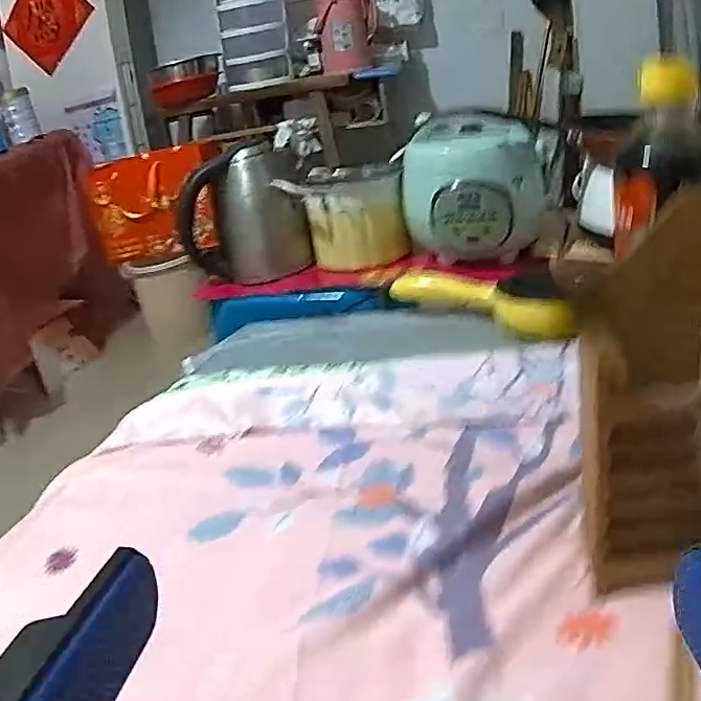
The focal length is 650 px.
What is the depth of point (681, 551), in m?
0.30
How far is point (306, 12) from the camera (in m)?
2.05
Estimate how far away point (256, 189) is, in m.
0.96
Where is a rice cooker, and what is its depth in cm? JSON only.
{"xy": [475, 196], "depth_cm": 86.8}
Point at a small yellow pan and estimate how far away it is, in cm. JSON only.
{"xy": [527, 304], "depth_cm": 66.9}
